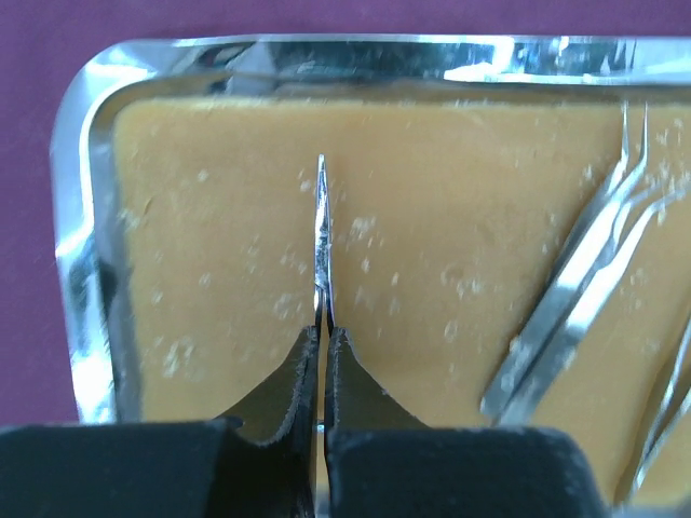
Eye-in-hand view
camera proximity pixel (x=131, y=271) vs pixel (x=90, y=65): pixel (x=90, y=65)
pixel (x=644, y=226) range from camera: 14.7 cm
depth reading for pixel (x=456, y=380): 16.3 cm
range to pixel (x=387, y=38): 13.3 cm
